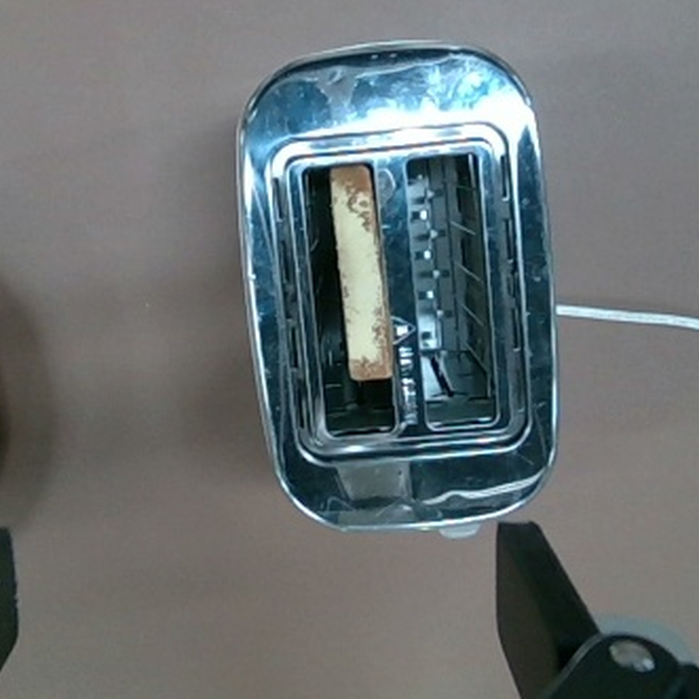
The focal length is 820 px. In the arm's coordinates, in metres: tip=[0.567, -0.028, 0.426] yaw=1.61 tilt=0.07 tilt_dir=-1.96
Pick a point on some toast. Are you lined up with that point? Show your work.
Toast: at (360, 273)
Spot straight below the gripper: (315, 313)
Offset right in the image ≈ 0.023 m
Offset up in the image ≈ 0.022 m
Image right, in the arm's axes = (cos(yaw), sin(yaw)) = (cos(1.61), sin(1.61)) = (-0.039, 0.999)
Image up, in the arm's axes = (-sin(yaw), cos(yaw)) = (-0.999, -0.039)
Move = offset right · image right + offset up · image up = 0.023 · (-0.039, 0.999) + 0.022 · (-0.999, -0.039) = (-0.023, 0.022) m
New position = tip + move = (0.567, -0.028) + (-0.023, 0.022) = (0.544, -0.006) m
Distance to move = √((-0.023)² + 0.022²) = 0.032 m
Lined up (within 0.02 m)? 0.032 ≥ 0.02, so no
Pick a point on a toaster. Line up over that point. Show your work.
Toaster: at (518, 305)
Spot straight below the gripper: (315, 313)
Offset right in the image ≈ 0.104 m
Offset up in the image ≈ 0.003 m
Image right, in the arm's axes = (cos(yaw), sin(yaw)) = (cos(1.61), sin(1.61)) = (-0.039, 0.999)
Image up, in the arm's axes = (-sin(yaw), cos(yaw)) = (-0.999, -0.039)
Move = offset right · image right + offset up · image up = 0.104 · (-0.039, 0.999) + 0.003 · (-0.999, -0.039) = (-0.007, 0.104) m
New position = tip + move = (0.567, -0.028) + (-0.007, 0.104) = (0.560, 0.076) m
Distance to move = √((-0.007)² + 0.104²) = 0.104 m
Already lined up (within 0.02 m)? 0.104 ≥ 0.02, so no
